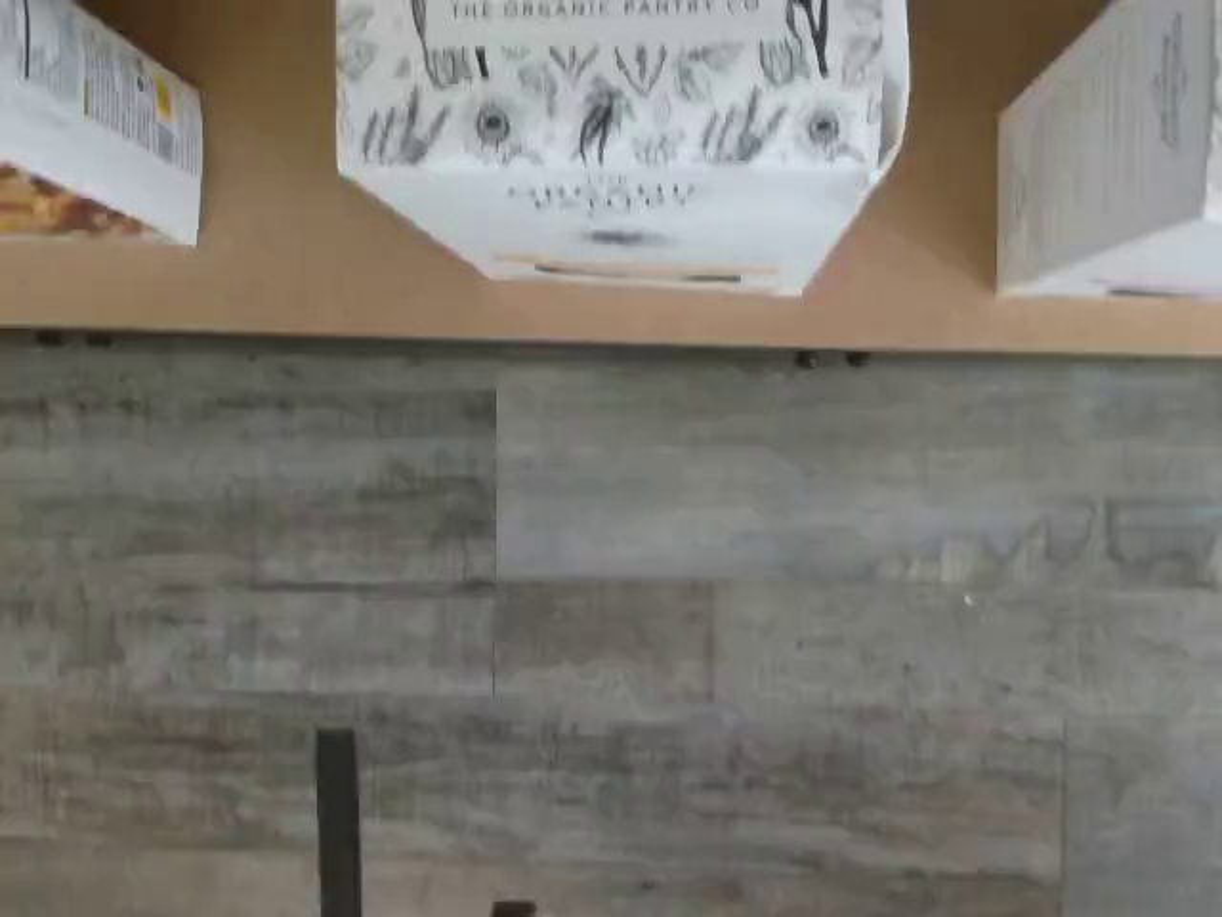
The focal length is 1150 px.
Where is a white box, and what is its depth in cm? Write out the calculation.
Pixel: (701, 144)
Endpoints: (338, 147), (898, 147)
Size in pixels = 898 - 338 = 560 px
Physical size: about 12.1 cm
Depth = focal length * physical size / size in pixels = 1150 * 12.1 / 560 = 24.8 cm
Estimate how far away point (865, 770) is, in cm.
50.3
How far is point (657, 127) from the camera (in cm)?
24.7
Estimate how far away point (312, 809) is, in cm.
52.2
